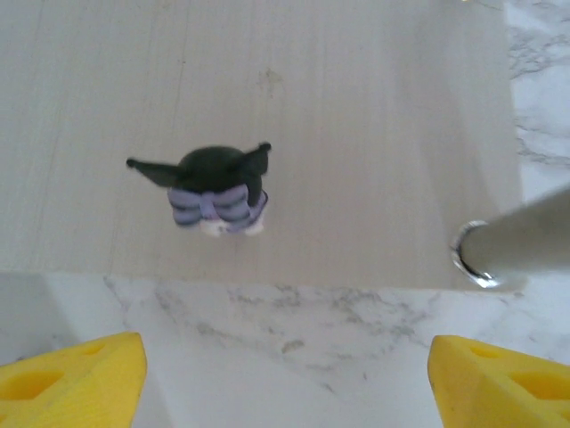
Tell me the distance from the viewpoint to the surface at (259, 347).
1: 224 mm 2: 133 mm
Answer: 1: 224 mm
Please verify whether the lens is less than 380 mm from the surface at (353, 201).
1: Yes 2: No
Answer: 1: Yes
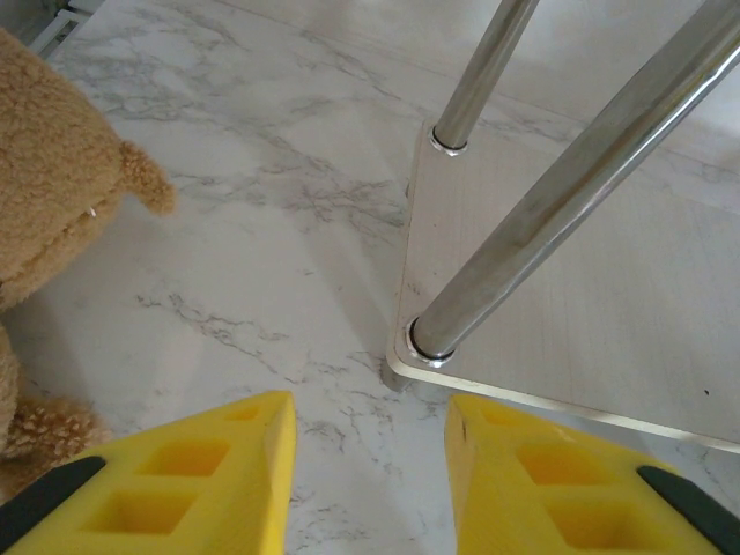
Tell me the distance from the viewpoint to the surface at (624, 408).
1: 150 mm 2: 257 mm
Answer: 2: 257 mm
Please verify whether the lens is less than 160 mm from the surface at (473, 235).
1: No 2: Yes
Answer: 1: No
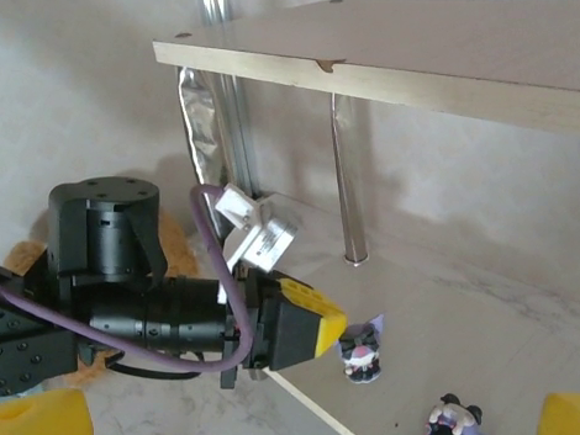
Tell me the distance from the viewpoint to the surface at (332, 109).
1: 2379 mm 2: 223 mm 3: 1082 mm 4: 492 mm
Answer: 4: 492 mm
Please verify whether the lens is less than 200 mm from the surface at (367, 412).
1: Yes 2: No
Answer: 2: No
